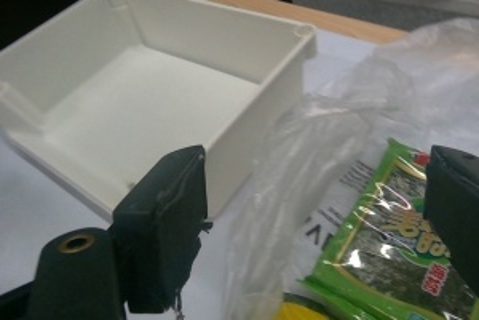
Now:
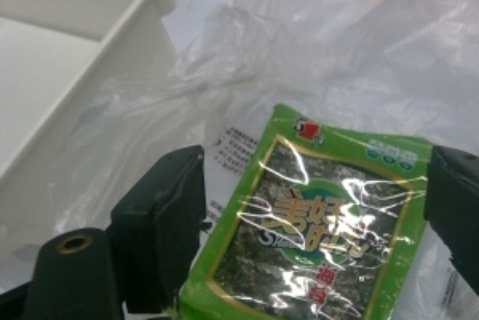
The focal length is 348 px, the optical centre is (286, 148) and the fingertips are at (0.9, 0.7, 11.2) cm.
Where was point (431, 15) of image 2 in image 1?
out of view
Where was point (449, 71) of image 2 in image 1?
out of view
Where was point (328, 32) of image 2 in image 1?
[434, 88]
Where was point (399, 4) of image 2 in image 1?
out of view
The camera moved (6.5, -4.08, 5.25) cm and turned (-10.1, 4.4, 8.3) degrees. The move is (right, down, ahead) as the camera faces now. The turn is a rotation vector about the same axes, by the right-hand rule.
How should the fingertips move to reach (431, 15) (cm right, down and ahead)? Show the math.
Match in image 1: out of view, so can't triangulate
Estimated depth ~ 19.3 cm
Right of the camera = (x - centre x) * depth / focal length = (431 - 286) * 19.3 / 348 = 8.0 cm
Down from the camera = (y - centre y) * depth / focal length = (15 - 148) * 19.3 / 348 = -7.4 cm
Offset = (right, down, depth) - fingertips = (8.0, -7.4, 19.3) - (0.9, 0.7, 11.2) = (7.1, -8.1, 8.1) cm
Is that point where the fingertips would close? no
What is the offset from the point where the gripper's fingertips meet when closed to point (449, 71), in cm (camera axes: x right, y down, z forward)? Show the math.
Match in image 1: out of view, so can't triangulate
Estimated depth ~ 19.6 cm
Right of the camera = (x - centre x) * depth / focal length = (449 - 286) * 19.6 / 348 = 9.2 cm
Down from the camera = (y - centre y) * depth / focal length = (71 - 148) * 19.6 / 348 = -4.3 cm
Offset = (right, down, depth) - fingertips = (9.2, -4.3, 19.6) - (0.9, 0.7, 11.2) = (8.3, -5.0, 8.4) cm
Is that point where the fingertips would close? no
